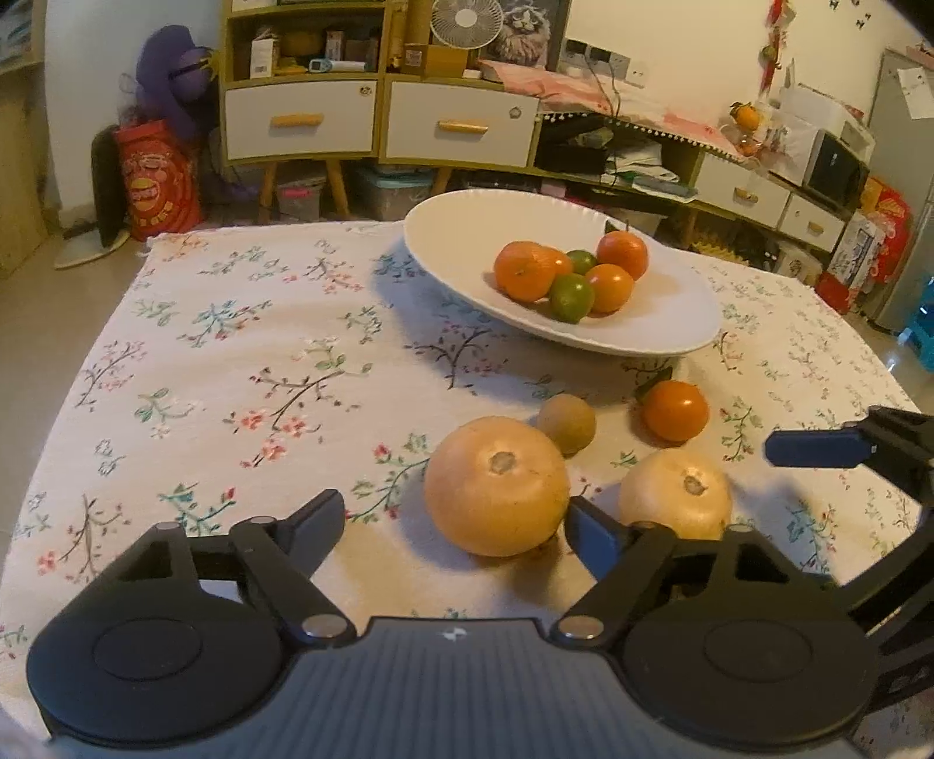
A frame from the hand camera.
Does the large orange-yellow fruit @ <497, 488> surpass 38 millimetres in width?
Yes
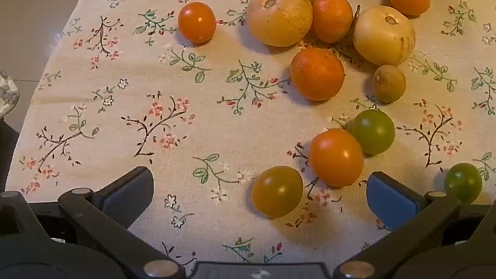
Does the orange fruit @ <315, 69> surpass 20 millimetres in width?
Yes
